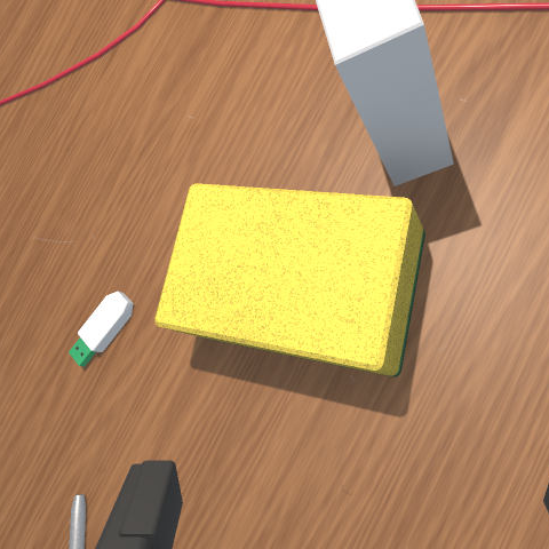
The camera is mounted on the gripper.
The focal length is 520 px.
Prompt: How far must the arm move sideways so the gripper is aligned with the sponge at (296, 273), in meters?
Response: 0.018 to the left

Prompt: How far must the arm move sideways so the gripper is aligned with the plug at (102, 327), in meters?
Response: 0.125 to the left

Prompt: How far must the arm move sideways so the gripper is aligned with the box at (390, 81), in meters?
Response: 0.015 to the right

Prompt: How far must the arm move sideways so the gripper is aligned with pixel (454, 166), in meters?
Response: 0.056 to the right

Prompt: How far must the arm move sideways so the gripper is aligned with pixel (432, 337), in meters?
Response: 0.042 to the right

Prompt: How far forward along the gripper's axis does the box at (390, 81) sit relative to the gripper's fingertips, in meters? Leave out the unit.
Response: 0.100

